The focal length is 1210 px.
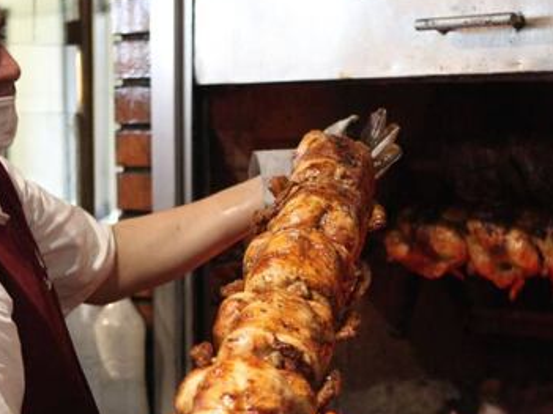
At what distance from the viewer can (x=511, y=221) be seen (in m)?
2.73

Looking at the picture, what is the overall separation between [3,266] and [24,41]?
1.66 metres

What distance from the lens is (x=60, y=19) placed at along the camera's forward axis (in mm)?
3495

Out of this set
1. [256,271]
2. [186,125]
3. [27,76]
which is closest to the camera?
[256,271]

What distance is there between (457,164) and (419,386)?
61 cm

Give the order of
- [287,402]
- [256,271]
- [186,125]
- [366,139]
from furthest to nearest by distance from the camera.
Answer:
1. [186,125]
2. [366,139]
3. [256,271]
4. [287,402]

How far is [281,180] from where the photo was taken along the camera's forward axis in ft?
6.94

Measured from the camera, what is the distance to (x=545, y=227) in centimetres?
266

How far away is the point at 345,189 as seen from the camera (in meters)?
2.01

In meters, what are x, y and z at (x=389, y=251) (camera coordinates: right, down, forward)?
(0.26, 0.10, 2.79)

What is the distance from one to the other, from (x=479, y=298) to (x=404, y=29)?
1011 mm

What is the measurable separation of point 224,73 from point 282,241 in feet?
2.71

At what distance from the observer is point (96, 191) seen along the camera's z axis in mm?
3451

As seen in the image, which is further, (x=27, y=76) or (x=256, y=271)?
(x=27, y=76)

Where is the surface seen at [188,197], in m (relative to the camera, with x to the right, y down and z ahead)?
(-0.20, -0.02, 2.72)

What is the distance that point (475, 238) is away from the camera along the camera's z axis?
2.74 metres

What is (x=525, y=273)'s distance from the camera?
8.94 feet

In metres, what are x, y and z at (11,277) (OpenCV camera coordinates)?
(-0.46, 0.12, 2.08)

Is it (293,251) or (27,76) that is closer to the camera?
(293,251)

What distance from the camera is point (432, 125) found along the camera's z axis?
2.91 meters

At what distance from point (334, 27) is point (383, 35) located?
11 centimetres

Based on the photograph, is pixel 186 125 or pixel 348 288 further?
pixel 186 125

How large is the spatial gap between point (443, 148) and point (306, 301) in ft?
4.00
